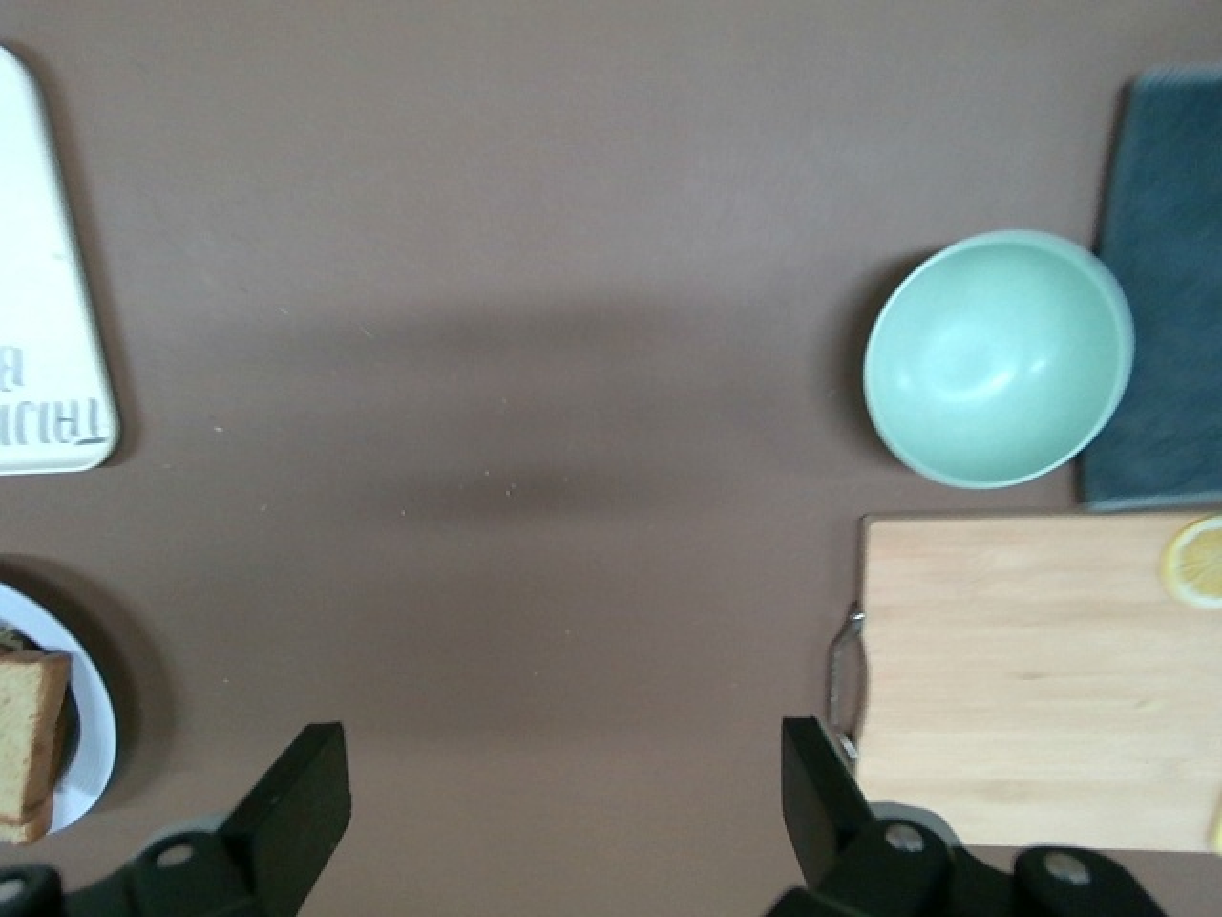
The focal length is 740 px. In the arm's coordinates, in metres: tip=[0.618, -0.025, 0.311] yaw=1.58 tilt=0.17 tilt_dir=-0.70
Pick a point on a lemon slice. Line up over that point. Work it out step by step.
Lemon slice: pixel (1194, 553)
Going straight down, the gripper lands at: (647, 436)
Error right in the image ≈ 0.328 m
Error up in the image ≈ -0.065 m
Image right, in the arm's axes = (cos(yaw), sin(yaw)) = (cos(1.58), sin(1.58)) = (-0.009, 1.000)
Image up, in the arm's axes = (-sin(yaw), cos(yaw)) = (-1.000, -0.009)
Move = error right · image right + error up · image up = 0.328 · (-0.009, 1.000) + (-0.065) · (-1.000, -0.009) = (0.062, 0.329) m
Target = tip + move = (0.618, -0.025) + (0.062, 0.329) = (0.680, 0.304) m
Distance to move = √(0.062² + 0.329²) = 0.335 m
Lined up before the move (within 0.02 m)? 0.335 ≥ 0.02, so no
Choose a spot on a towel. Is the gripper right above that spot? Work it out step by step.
Towel: pixel (1156, 457)
Going straight down, the gripper lands at: (647, 436)
Error right in the image ≈ 0.303 m
Error up in the image ≈ -0.009 m
Image right, in the arm's axes = (cos(yaw), sin(yaw)) = (cos(1.58), sin(1.58)) = (-0.009, 1.000)
Image up, in the arm's axes = (-sin(yaw), cos(yaw)) = (-1.000, -0.009)
Move = error right · image right + error up · image up = 0.303 · (-0.009, 1.000) + (-0.009) · (-1.000, -0.009) = (0.006, 0.303) m
Target = tip + move = (0.618, -0.025) + (0.006, 0.303) = (0.624, 0.278) m
Distance to move = √(0.006² + 0.303²) = 0.303 m
Lined up (within 0.02 m)? 0.303 ≥ 0.02, so no
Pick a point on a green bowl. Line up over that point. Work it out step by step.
Green bowl: pixel (999, 352)
Going straight down, the gripper lands at: (647, 436)
Error right in the image ≈ 0.203 m
Error up in the image ≈ 0.054 m
Image right, in the arm's axes = (cos(yaw), sin(yaw)) = (cos(1.58), sin(1.58)) = (-0.009, 1.000)
Image up, in the arm's axes = (-sin(yaw), cos(yaw)) = (-1.000, -0.009)
Move = error right · image right + error up · image up = 0.203 · (-0.009, 1.000) + 0.054 · (-1.000, -0.009) = (-0.056, 0.203) m
Target = tip + move = (0.618, -0.025) + (-0.056, 0.203) = (0.562, 0.178) m
Distance to move = √((-0.056)² + 0.203²) = 0.211 m
Lined up before the move (within 0.02 m)? 0.211 ≥ 0.02, so no
